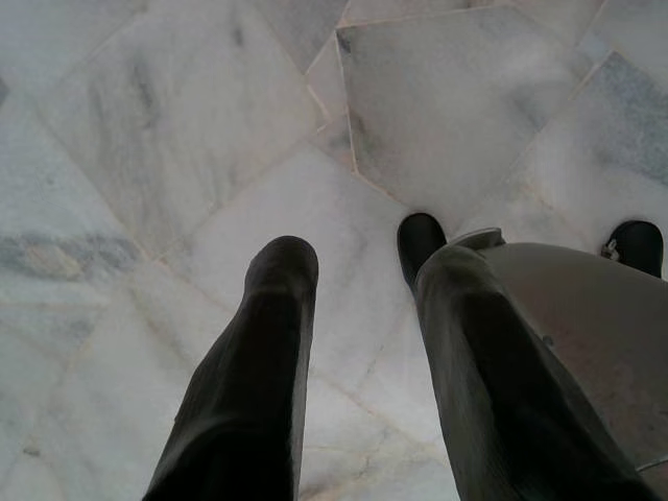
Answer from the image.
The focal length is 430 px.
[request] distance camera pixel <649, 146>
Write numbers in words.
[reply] fifty-nine centimetres
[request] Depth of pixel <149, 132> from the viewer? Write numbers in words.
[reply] sixty-six centimetres
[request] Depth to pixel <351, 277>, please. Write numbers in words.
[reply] sixty-five centimetres
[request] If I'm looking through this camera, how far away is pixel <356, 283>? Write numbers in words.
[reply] sixty-five centimetres
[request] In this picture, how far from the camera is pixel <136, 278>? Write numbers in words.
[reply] sixty-nine centimetres
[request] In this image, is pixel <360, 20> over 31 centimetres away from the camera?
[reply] yes
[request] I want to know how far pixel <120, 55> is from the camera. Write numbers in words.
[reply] sixty-five centimetres
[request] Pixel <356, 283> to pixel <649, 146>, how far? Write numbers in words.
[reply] forty-six centimetres
